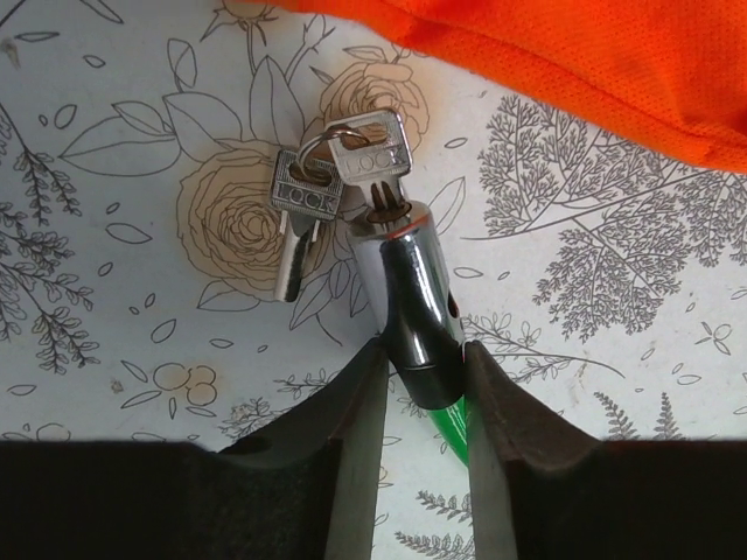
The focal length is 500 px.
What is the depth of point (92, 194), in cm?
11.8
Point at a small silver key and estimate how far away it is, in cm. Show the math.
Position in the image: (371, 166)
Opposite edges: (360, 115), (387, 210)
Span in the image = √((387 − 360)² + (210 − 115)²) = 99 px
Actual span ≈ 2.3 cm
Depth = focal length × actual span ÷ span in the image = 500 × 2.3 ÷ 99 = 11.6 cm
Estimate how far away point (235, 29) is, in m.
0.111
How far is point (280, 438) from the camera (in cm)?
7.7
